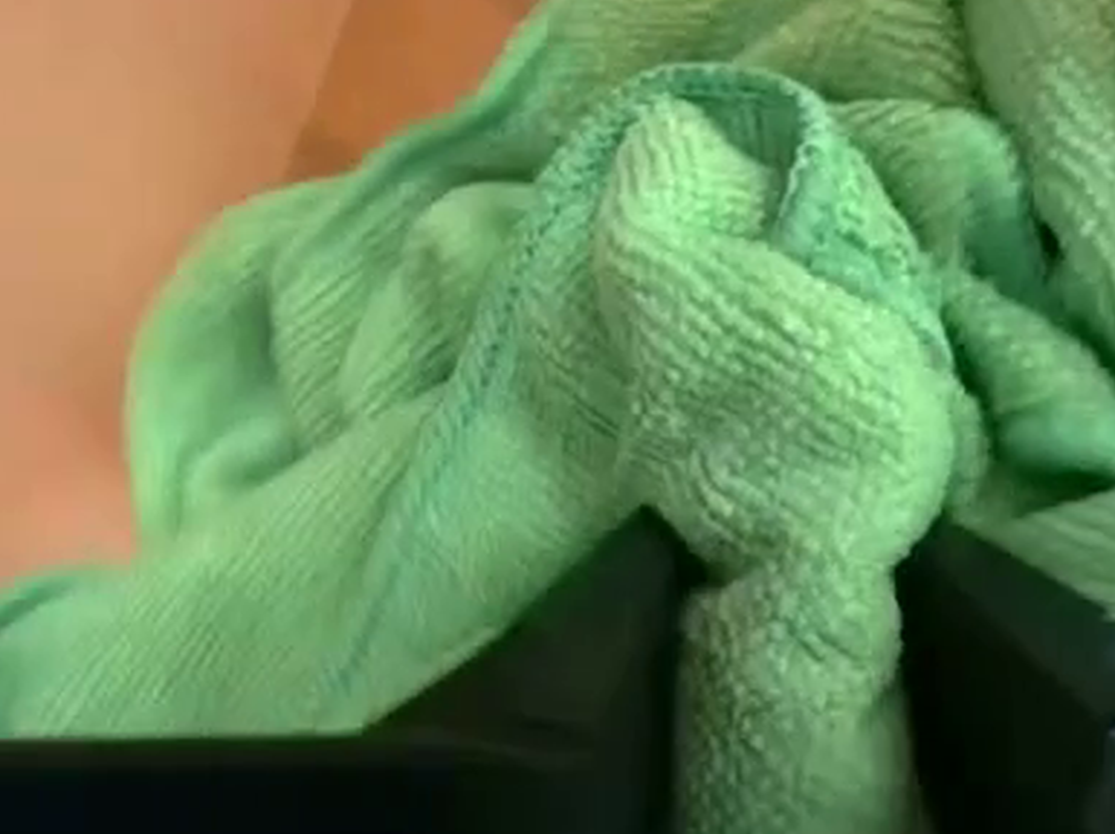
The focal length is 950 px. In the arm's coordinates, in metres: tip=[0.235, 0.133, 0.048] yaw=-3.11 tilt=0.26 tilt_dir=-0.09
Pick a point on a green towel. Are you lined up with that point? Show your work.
Green towel: pixel (771, 354)
Spot straight below the gripper: (789, 545)
Error right in the image ≈ 0.000 m
Error up in the image ≈ 0.027 m
Image right, in the arm's axes = (cos(yaw), sin(yaw)) = (cos(-3.11), sin(-3.11)) = (-1.000, -0.032)
Image up, in the arm's axes = (-sin(yaw), cos(yaw)) = (0.032, -1.000)
Move = error right * image right + error up * image up = 0.000 * (-1.000, -0.032) + 0.027 * (0.032, -1.000) = (0.001, -0.027) m
Target = tip + move = (0.235, 0.133) + (0.001, -0.027) = (0.236, 0.106) m
Length of the move = sqrt(0.001^2 + (-0.027)^2) = 0.027 m
Lined up (within 0.02 m)? 0.027 >= 0.02, so no
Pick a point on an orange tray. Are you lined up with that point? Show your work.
Orange tray: pixel (79, 204)
Spot straight below the gripper: (789, 545)
Error right in the image ≈ -0.154 m
Error up in the image ≈ 0.026 m
Image right, in the arm's axes = (cos(yaw), sin(yaw)) = (cos(-3.11), sin(-3.11)) = (-1.000, -0.032)
Image up, in the arm's axes = (-sin(yaw), cos(yaw)) = (0.032, -1.000)
Move = error right * image right + error up * image up = -0.154 * (-1.000, -0.032) + 0.026 * (0.032, -1.000) = (0.155, -0.021) m
Target = tip + move = (0.235, 0.133) + (0.155, -0.021) = (0.390, 0.112) m
Length of the move = sqrt(0.155^2 + (-0.021)^2) = 0.156 m
Lined up (within 0.02 m)? 0.156 >= 0.02, so no
